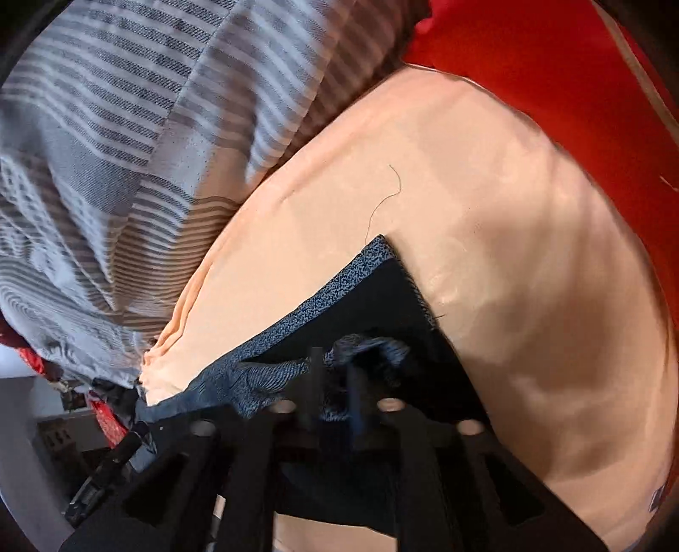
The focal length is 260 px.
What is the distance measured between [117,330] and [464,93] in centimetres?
60.6

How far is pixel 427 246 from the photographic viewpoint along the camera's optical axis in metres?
0.122

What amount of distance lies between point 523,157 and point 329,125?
12.7cm

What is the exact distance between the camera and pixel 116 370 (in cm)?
56.3

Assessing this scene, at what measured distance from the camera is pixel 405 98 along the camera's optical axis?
0.408 feet

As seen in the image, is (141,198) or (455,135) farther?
(141,198)

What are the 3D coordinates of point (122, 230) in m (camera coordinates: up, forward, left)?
(0.054, 0.181, 0.197)

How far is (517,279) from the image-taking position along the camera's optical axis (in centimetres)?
9.1

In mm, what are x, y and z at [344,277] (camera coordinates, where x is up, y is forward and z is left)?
(6, 152, -7)

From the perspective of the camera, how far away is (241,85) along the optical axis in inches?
4.54

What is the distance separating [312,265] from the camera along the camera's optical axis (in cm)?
17.5

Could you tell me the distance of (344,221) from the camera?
6.19 inches

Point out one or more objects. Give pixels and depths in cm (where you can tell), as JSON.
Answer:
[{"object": "patterned band", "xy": [369, 346]}, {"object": "pants", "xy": [382, 306], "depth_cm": 13.0}]

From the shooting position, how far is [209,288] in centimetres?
30.2

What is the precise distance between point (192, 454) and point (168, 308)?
39.2cm

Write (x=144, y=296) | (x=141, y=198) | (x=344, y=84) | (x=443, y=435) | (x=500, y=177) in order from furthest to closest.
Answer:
(x=144, y=296) → (x=141, y=198) → (x=344, y=84) → (x=500, y=177) → (x=443, y=435)

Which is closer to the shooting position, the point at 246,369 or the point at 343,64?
the point at 343,64

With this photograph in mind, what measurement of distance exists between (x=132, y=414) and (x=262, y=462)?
1194 mm
